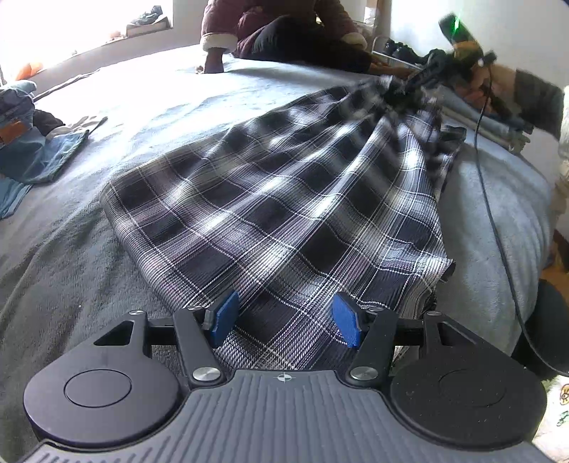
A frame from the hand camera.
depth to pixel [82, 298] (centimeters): 15.9
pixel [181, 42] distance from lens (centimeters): 157.6
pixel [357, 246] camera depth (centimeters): 20.0
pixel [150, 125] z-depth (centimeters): 36.6
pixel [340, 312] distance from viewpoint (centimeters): 12.4
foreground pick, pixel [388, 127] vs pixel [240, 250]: pixel [240, 250]
